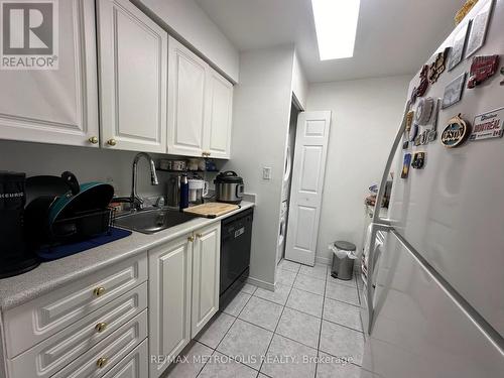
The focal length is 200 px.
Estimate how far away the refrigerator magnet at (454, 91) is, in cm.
52.0
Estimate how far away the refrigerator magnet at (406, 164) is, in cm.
80.2
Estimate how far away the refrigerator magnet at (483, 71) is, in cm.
41.8
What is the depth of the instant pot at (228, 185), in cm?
195.7
